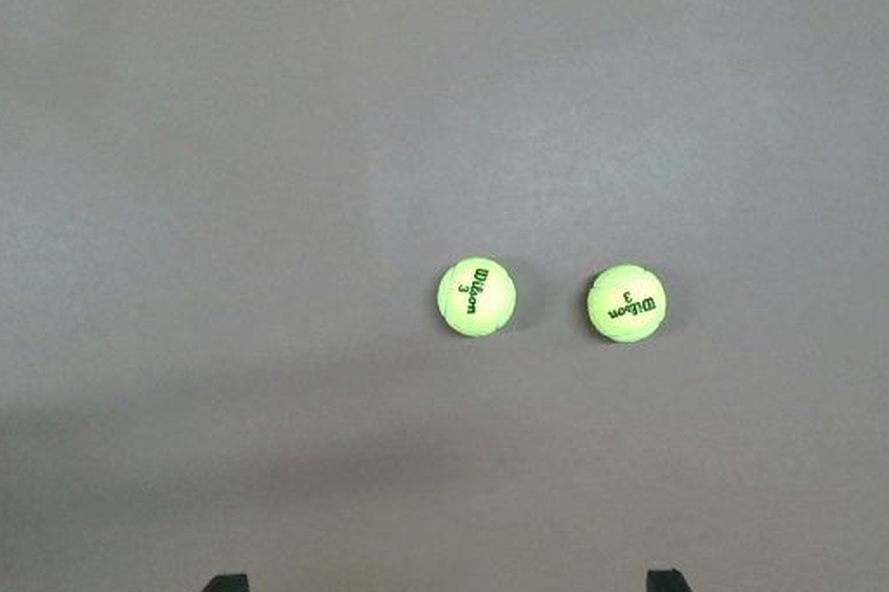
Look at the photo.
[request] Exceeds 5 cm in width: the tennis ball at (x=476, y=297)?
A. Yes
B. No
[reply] A.
